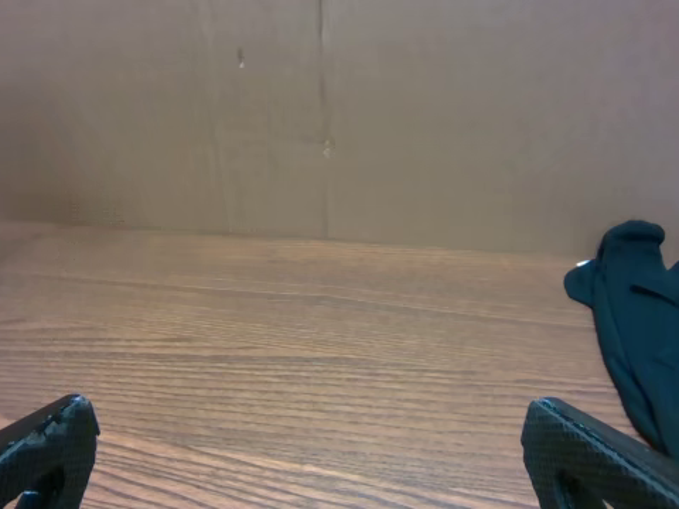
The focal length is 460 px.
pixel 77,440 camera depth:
3.3 inches
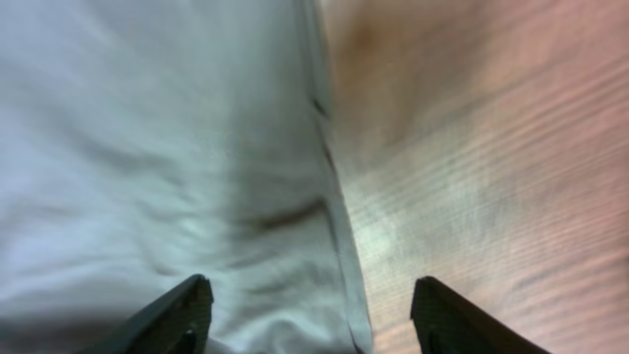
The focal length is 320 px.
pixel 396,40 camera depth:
4.3 inches
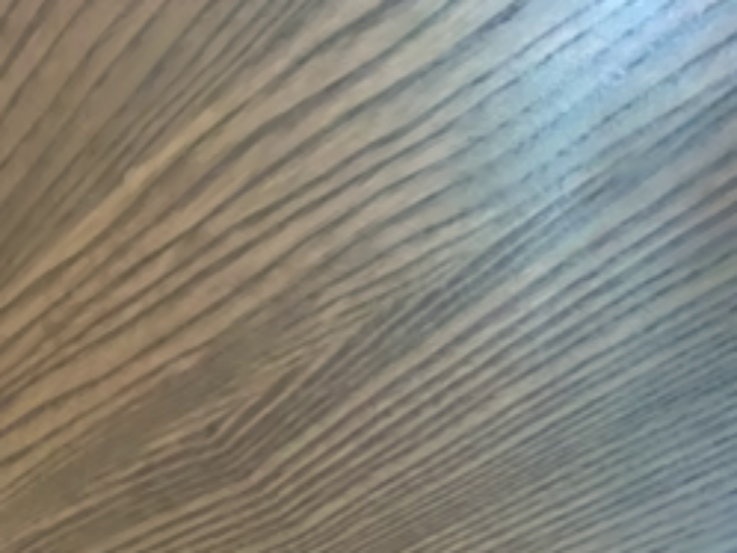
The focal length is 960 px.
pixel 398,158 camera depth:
9.5 inches
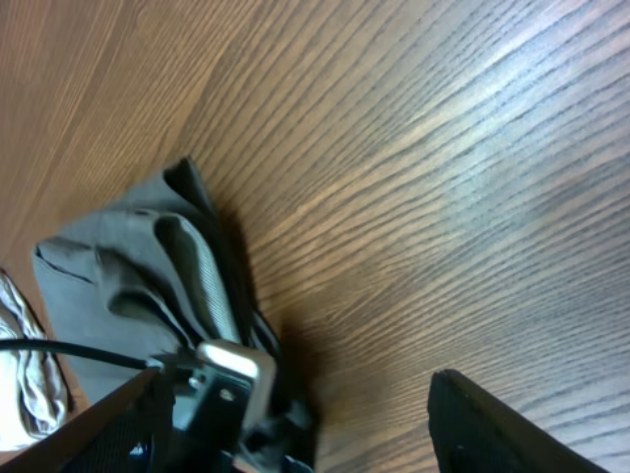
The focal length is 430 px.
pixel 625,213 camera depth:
7.8 inches
